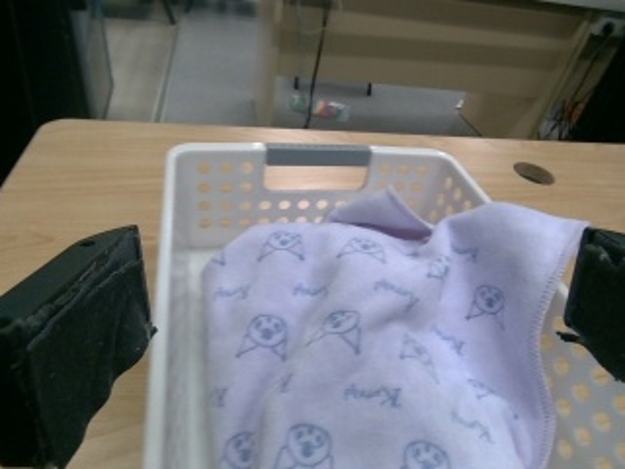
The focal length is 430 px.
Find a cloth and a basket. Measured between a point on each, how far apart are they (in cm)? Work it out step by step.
Cloth: pixel (377, 309), depth ≈ 21.8 cm
Basket: pixel (616, 434), depth ≈ 19.9 cm
Gap in the image plane ≈ 12.4 cm
Depth gap = 21.8 - 19.9 = 1.9 cm
Total distance = √(gap in the image plane² + depth gap²) = √(12.4² + 1.9²) = 12.5 cm
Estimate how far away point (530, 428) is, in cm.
22.3
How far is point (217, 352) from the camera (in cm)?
23.4
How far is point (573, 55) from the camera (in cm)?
158.4
